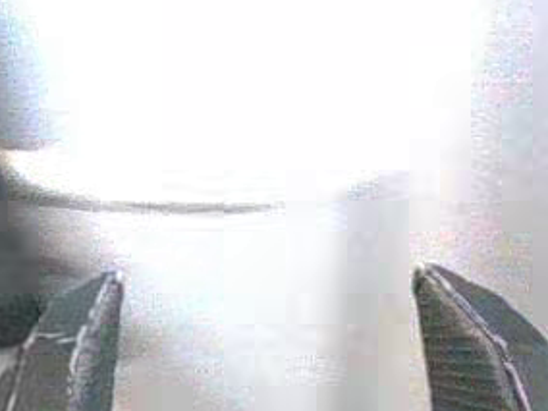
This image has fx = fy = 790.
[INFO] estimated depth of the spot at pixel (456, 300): 10.1 centimetres
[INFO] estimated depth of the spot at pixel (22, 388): 8.2 centimetres
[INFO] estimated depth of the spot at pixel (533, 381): 8.6 centimetres
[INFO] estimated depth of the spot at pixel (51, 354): 8.7 centimetres
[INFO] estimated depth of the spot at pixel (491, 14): 53.9 centimetres
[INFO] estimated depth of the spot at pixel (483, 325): 9.5 centimetres
